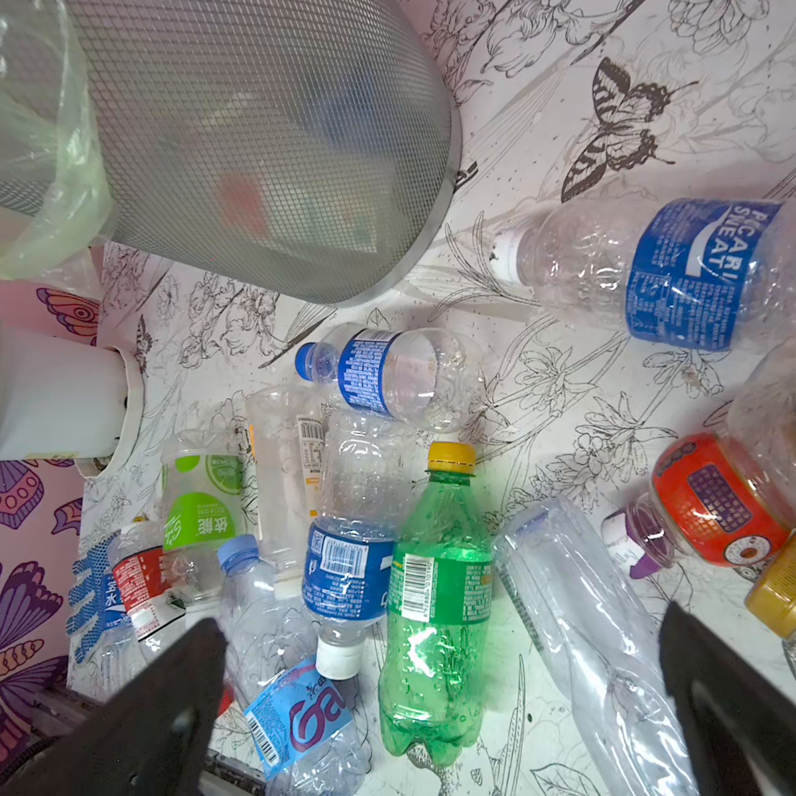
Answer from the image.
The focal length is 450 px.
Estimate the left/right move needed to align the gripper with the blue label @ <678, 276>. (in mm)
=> 104 millimeters right.
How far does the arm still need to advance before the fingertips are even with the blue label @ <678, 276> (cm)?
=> Roughly 13.8 centimeters.
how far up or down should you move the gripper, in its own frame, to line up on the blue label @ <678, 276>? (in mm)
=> 41 millimeters up.
